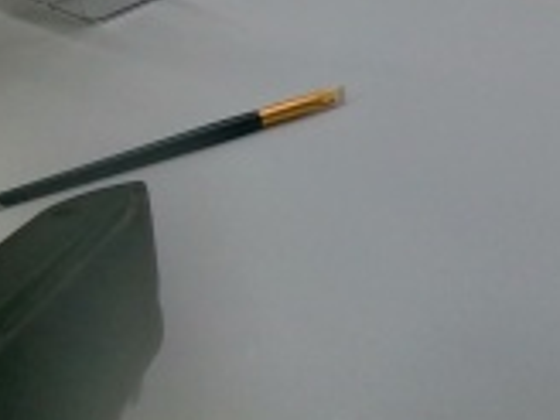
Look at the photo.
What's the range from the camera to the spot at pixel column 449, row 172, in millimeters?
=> About 294 millimeters.
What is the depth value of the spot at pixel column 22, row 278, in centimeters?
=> I'd estimate 7.3 centimeters.
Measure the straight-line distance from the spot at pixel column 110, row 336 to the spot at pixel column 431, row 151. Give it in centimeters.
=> I'd say 24.1 centimeters.
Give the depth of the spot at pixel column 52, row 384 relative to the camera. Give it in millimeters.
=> I'd estimate 74 millimeters.
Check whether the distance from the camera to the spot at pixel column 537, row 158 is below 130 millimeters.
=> no
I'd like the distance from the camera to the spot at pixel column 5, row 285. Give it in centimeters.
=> 7.2 centimeters, roughly.
